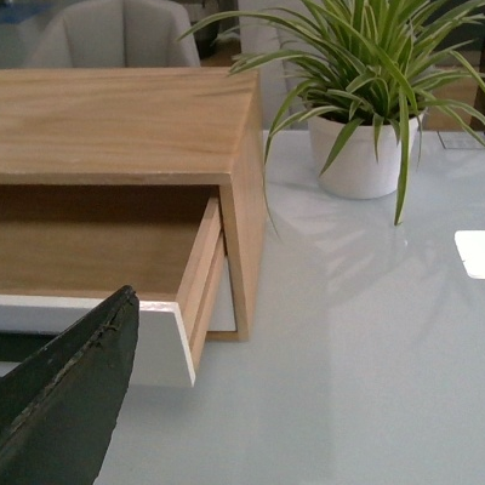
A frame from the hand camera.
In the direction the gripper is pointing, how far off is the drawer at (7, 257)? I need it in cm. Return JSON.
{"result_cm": 27.2}
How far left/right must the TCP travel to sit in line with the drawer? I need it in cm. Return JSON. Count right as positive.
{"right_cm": -27.1}
